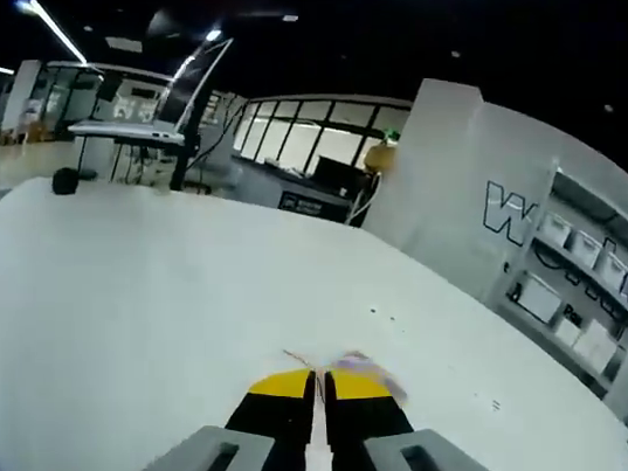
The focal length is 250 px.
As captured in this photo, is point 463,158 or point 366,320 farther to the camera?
point 463,158

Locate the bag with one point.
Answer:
[368,371]

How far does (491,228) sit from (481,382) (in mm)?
2323

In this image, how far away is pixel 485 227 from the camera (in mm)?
2026

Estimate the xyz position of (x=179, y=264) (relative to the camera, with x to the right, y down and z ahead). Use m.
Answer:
(-0.162, 0.033, 0.265)

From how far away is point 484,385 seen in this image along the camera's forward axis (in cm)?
24.0

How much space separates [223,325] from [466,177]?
265.0 centimetres

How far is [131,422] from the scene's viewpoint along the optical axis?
0.080 m

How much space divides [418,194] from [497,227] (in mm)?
932

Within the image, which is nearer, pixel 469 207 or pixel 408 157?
pixel 469 207

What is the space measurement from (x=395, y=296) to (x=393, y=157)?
2340mm

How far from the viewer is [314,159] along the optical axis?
4322 mm

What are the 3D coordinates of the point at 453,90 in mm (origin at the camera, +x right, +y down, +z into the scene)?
(1600, -1724, 2169)

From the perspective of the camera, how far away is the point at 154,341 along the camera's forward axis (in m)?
0.148

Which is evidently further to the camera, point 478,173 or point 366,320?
point 478,173

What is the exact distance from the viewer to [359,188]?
2.620m

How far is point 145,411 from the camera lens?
92 mm

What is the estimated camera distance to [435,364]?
0.865 ft
